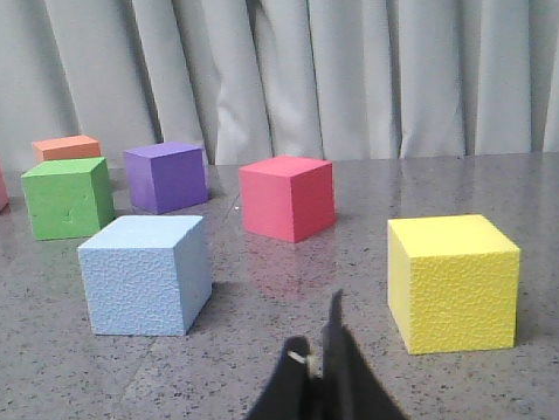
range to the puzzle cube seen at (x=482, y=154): not found
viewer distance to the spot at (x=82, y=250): 35.2 centimetres
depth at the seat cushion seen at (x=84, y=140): can't see any seat cushion
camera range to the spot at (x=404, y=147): 77.5 centimetres
